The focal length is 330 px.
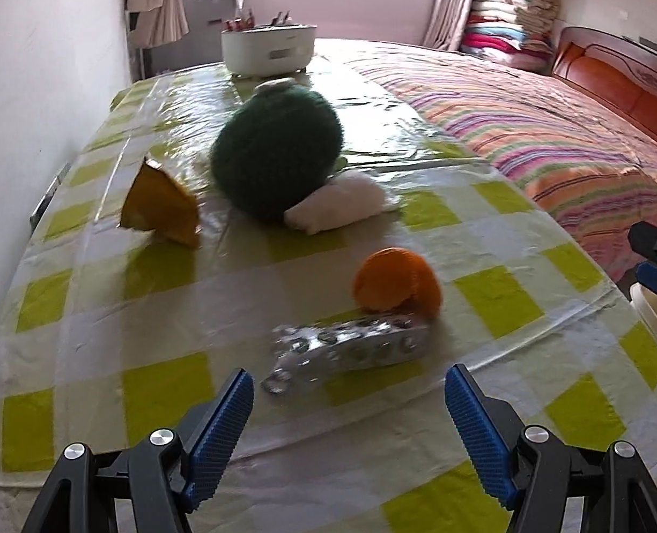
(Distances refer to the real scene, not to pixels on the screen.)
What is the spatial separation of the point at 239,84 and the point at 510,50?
2.413 meters

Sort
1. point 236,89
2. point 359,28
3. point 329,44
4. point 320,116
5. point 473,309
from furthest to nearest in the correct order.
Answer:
point 359,28
point 329,44
point 236,89
point 320,116
point 473,309

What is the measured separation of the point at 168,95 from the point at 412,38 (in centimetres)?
275.2

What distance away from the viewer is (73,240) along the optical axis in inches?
9.59

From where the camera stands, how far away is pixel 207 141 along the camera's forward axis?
0.387 m

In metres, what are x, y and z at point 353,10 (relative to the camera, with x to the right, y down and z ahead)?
(0.168, -2.153, 2.133)

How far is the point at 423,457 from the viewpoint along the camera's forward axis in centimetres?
13.8

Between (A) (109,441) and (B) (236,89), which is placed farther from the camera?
(B) (236,89)

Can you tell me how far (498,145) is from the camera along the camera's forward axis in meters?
0.447

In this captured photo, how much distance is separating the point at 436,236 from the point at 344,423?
17.3 cm

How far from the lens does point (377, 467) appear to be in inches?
5.34

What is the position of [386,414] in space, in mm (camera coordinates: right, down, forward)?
(30, 76, 156)

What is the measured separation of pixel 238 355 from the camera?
178 millimetres

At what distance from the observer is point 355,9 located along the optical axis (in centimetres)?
213.3

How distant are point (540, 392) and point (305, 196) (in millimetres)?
211

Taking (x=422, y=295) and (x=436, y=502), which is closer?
(x=436, y=502)

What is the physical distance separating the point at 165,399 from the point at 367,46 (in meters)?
1.361

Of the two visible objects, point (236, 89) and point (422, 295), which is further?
point (236, 89)

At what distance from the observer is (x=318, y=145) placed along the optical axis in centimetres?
23.2

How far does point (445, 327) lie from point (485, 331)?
28 millimetres

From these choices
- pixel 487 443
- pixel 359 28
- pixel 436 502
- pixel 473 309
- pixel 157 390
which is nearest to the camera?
pixel 487 443

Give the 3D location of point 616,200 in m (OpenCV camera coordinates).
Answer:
(0.575, -0.146, 0.464)

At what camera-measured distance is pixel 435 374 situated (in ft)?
0.566
